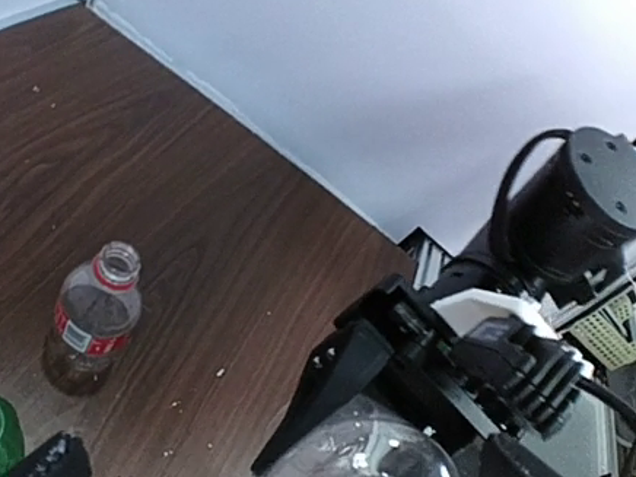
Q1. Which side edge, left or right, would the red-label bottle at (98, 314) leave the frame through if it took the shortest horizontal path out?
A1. left

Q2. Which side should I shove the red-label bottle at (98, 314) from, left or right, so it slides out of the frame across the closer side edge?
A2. right

